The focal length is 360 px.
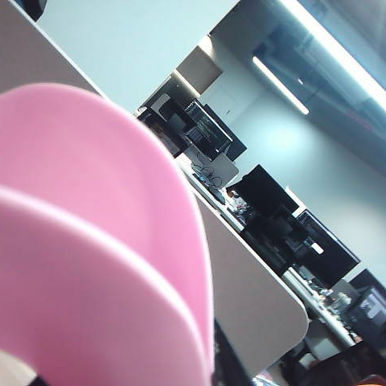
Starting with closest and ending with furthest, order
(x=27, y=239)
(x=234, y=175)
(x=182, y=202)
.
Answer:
(x=27, y=239) < (x=182, y=202) < (x=234, y=175)

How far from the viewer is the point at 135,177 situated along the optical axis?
0.338 ft

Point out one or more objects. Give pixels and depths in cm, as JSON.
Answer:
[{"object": "watering can", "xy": [71, 242], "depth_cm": 6.6}]

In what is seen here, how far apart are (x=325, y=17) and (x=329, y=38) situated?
21.6cm

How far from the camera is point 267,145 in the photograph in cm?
527.4

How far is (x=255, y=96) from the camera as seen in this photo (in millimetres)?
5388

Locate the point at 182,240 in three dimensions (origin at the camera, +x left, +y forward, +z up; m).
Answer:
(0.003, 0.099, -0.013)

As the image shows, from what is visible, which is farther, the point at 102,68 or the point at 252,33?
the point at 252,33

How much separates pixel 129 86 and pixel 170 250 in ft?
7.309

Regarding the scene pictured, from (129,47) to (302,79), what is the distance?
147.79 inches

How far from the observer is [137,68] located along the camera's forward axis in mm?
2144

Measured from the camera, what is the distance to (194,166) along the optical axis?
388.3cm

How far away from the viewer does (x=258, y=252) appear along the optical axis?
104.26 inches

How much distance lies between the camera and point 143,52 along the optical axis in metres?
2.096

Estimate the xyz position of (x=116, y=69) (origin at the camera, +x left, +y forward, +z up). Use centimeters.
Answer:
(44.0, 209.3, 70.7)

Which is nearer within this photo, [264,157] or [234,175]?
[234,175]

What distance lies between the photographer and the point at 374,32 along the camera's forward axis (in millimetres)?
3675

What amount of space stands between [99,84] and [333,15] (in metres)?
2.995
